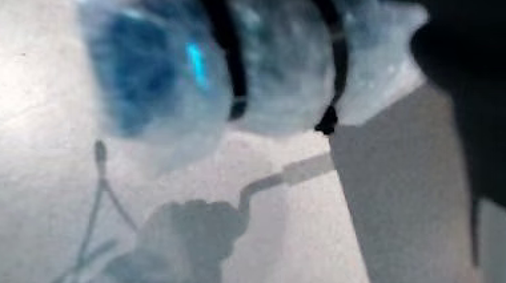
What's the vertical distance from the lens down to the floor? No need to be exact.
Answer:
41 cm
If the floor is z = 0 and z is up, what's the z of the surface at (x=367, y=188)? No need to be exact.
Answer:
0 cm
